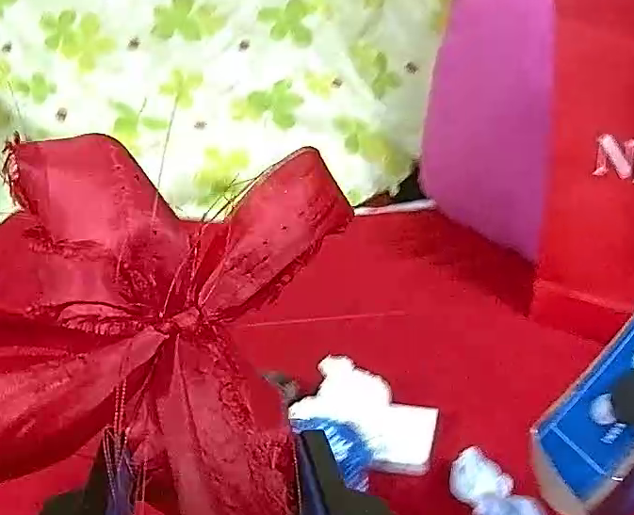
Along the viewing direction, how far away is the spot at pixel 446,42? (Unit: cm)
Close to 74.3 centimetres.

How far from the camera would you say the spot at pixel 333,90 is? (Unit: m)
Its depth is about 1.005 metres.

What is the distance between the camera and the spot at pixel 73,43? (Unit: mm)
About 910 millimetres from the camera.

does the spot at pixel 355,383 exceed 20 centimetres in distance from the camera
Yes

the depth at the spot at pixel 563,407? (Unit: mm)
Depth: 189 millimetres.

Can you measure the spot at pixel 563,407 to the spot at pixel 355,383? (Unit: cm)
Best guess: 26.1 centimetres.

